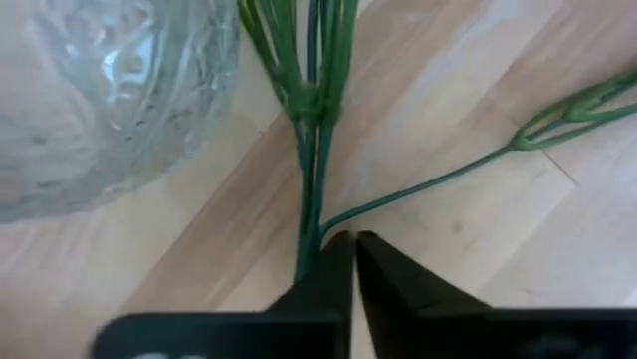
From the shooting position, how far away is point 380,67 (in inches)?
3.88

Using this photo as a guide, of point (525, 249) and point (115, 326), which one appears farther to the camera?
point (525, 249)

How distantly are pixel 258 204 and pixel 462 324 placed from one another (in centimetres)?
7.3

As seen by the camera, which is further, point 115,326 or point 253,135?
point 253,135

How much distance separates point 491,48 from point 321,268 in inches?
3.26

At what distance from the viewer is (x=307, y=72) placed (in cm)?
9.9

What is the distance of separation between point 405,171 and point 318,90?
3.7cm

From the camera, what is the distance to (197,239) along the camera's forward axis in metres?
0.10

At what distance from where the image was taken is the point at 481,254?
0.350ft

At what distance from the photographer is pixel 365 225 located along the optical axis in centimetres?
10.5

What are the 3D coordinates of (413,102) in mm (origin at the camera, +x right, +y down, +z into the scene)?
(29, -25, 100)

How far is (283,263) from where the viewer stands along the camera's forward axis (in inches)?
4.14

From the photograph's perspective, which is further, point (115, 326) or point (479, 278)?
point (479, 278)

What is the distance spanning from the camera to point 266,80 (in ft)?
0.32

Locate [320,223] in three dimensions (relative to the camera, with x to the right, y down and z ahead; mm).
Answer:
(0, 13, 105)

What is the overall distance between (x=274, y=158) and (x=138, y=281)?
59 mm

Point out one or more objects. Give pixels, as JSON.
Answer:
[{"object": "patterned glass", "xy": [109, 90]}]

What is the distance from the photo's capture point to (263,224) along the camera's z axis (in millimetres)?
103
